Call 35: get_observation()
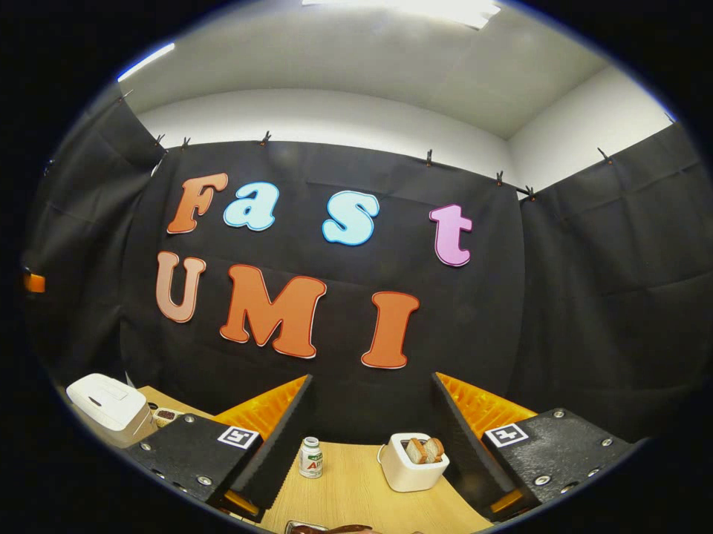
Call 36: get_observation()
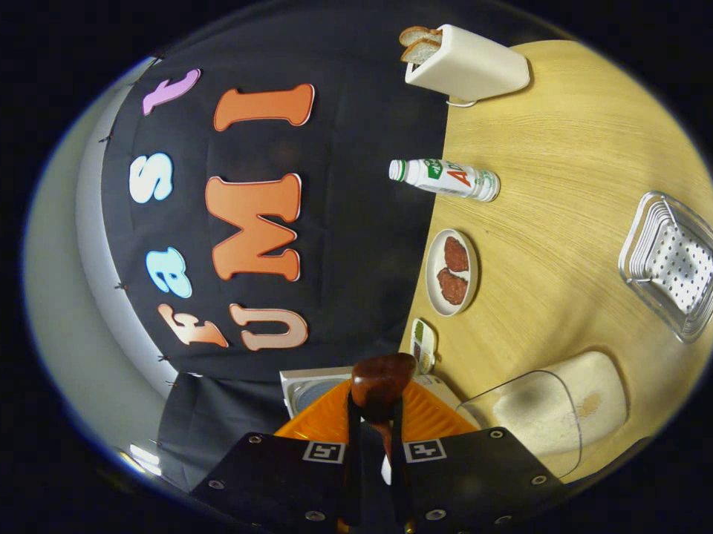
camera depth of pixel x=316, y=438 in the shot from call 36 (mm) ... 72
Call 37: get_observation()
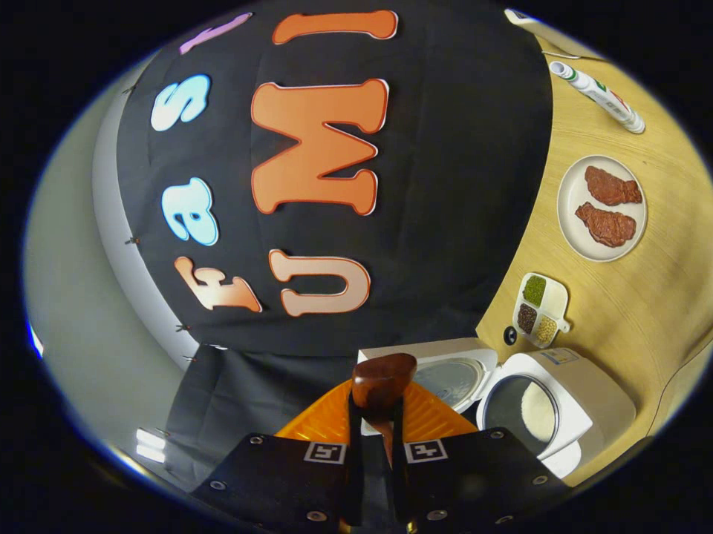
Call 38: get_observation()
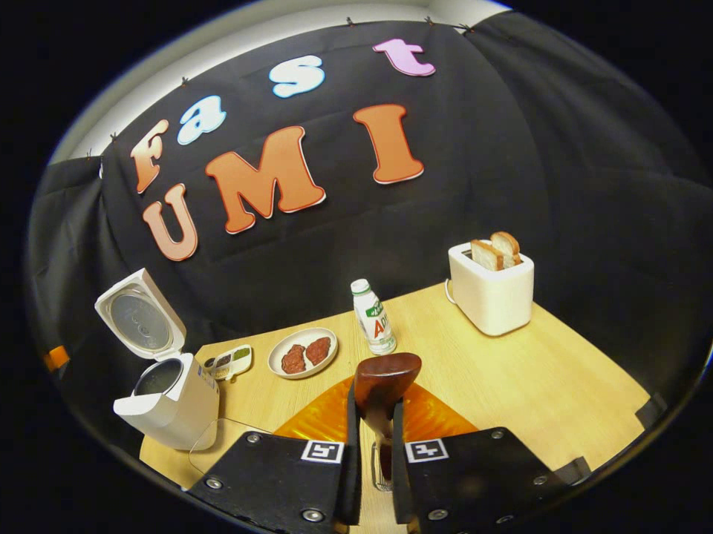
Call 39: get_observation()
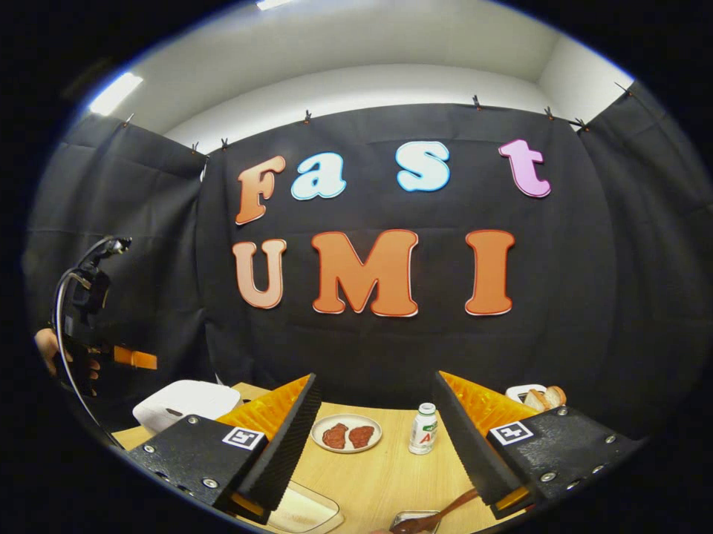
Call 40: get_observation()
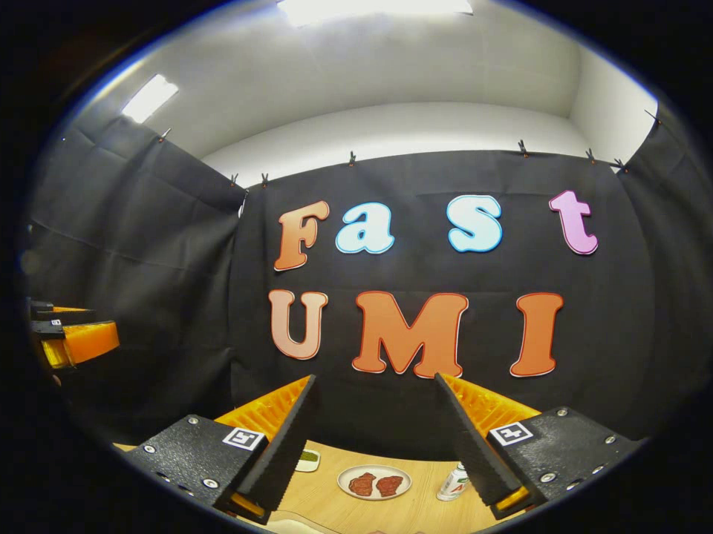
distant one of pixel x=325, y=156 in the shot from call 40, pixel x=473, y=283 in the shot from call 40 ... pixel x=325, y=156 in the shot from call 40
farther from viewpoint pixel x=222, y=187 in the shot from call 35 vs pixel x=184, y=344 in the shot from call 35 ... pixel x=222, y=187 in the shot from call 35
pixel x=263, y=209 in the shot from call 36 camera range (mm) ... 624
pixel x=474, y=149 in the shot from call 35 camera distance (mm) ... 1678
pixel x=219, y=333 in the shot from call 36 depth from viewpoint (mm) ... 914
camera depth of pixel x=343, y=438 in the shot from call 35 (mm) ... 643
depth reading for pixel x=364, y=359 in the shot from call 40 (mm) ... 766
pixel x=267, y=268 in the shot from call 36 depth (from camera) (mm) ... 731
